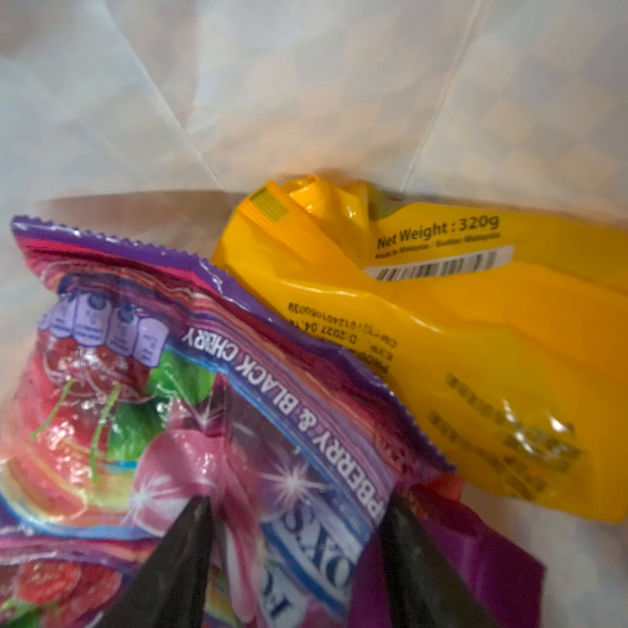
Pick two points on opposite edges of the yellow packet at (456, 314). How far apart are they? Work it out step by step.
Real size ≈ 7.1 cm
Opposite edges: (424, 429), (486, 209)
Apparent size = √((486 − 424)² + (429 − 209)²) = 229 px
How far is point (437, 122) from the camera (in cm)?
11.4
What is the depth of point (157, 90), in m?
0.08
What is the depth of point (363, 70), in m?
0.09
